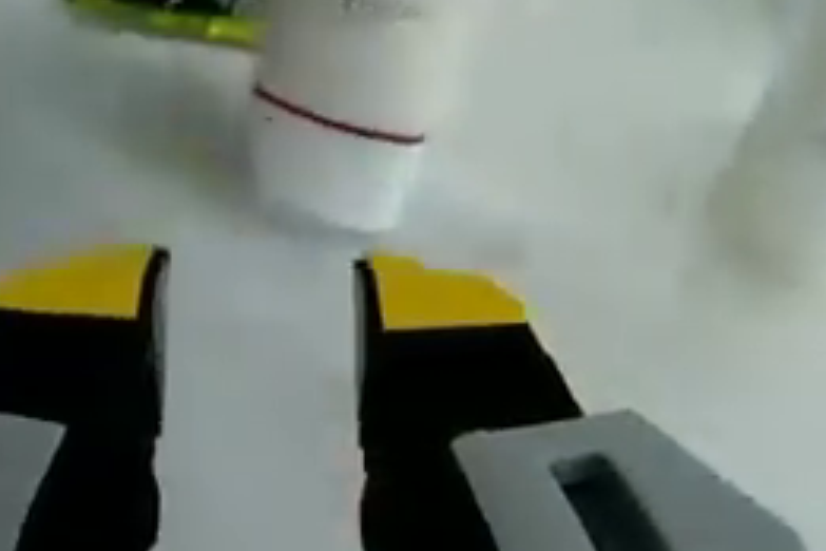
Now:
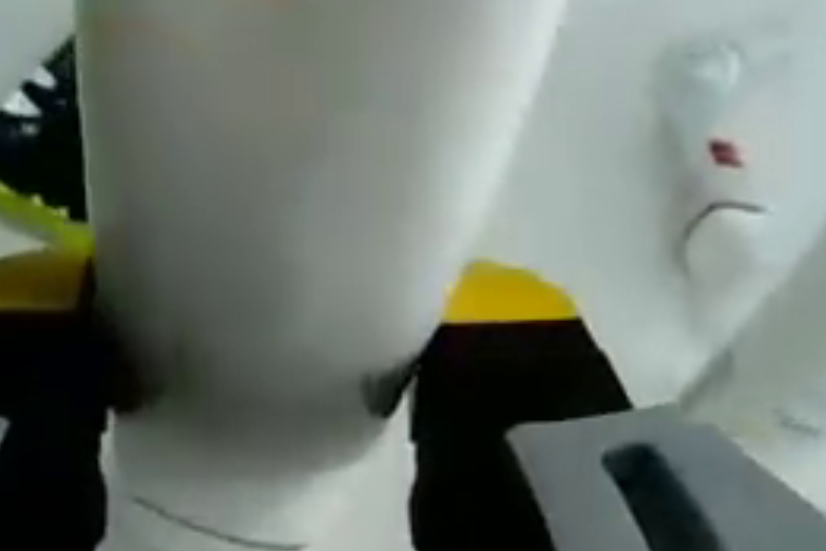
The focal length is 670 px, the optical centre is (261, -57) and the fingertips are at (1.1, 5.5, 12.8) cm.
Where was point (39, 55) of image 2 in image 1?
out of view
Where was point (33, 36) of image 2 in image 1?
out of view
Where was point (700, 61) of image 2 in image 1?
out of view
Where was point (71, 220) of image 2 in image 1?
[166, 11]
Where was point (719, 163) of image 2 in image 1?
out of view
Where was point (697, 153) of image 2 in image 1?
out of view
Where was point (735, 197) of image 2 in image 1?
out of view
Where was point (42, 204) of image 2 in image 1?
[147, 7]
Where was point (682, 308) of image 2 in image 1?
[770, 25]
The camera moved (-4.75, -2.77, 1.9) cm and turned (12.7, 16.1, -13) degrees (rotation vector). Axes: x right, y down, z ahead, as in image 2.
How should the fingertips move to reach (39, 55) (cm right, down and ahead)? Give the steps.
Match in image 1: out of view, so can't triangulate
Depth by eye ~ 26.0 cm
Right of the camera ~ -9.0 cm
Down from the camera ~ 4.6 cm
From the fingertips = (right, down, depth) - fingertips = (-9.0, 4.6, 26.0) - (1.1, 5.5, 12.8) = (-10.1, -0.9, 13.2) cm
Between the fingers? no
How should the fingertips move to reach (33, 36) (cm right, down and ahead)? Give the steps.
Match in image 1: out of view, so can't triangulate
Depth by eye ~ 27.0 cm
Right of the camera ~ -9.6 cm
Down from the camera ~ 3.9 cm
From the fingertips = (right, down, depth) - fingertips = (-9.6, 3.9, 27.0) - (1.1, 5.5, 12.8) = (-10.7, -1.6, 14.2) cm
Between the fingers? no
